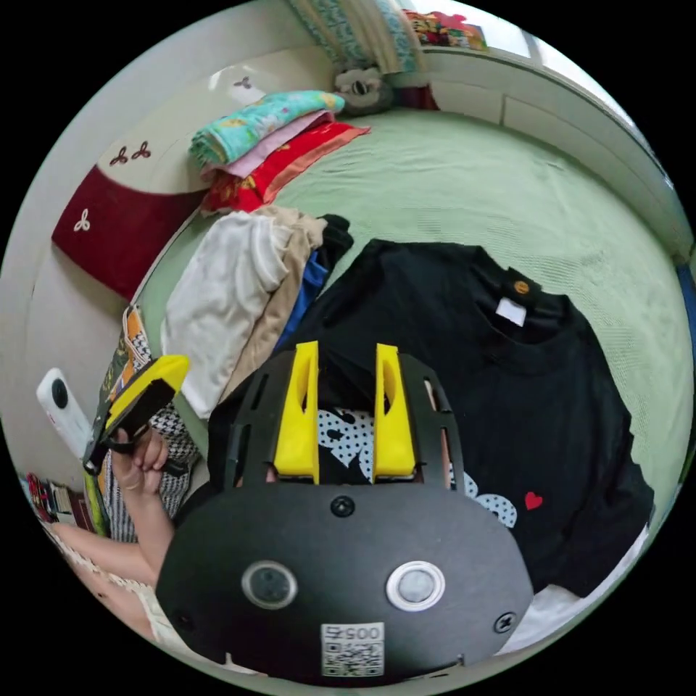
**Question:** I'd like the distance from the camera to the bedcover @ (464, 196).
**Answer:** About 301mm from the camera.

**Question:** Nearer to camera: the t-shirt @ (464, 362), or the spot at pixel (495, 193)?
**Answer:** The t-shirt @ (464, 362), I think.

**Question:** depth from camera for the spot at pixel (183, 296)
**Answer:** I'd say 279mm.

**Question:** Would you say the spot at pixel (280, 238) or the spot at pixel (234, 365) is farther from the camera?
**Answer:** I'd go with the spot at pixel (234, 365).

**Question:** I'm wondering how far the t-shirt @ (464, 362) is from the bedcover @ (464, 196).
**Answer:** Just about 352mm.

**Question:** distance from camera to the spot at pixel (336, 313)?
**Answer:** The camera is 263mm from the spot at pixel (336, 313).

